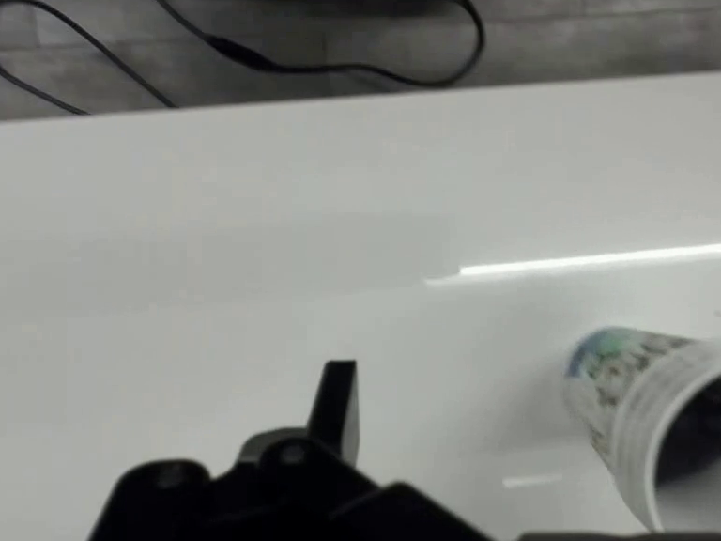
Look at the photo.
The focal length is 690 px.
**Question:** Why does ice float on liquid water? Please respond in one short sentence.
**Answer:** Ice floats because it is less dense than liquid water.

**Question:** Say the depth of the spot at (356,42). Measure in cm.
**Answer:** 126.8

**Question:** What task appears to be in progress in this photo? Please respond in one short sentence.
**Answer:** A black gripper appears to be operating over a white table, possibly to handle a cup.

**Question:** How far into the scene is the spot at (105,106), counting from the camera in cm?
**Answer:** 126.1

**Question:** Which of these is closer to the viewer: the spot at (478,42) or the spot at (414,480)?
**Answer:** spot at (414,480)

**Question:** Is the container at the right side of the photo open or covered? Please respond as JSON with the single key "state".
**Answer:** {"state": "open"}

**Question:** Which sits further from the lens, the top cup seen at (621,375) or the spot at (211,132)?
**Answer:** spot at (211,132)

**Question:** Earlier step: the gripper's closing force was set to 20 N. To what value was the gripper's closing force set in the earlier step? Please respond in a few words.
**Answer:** 20 N

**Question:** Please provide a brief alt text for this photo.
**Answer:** Black gripper and patterned cup on a glossy white table

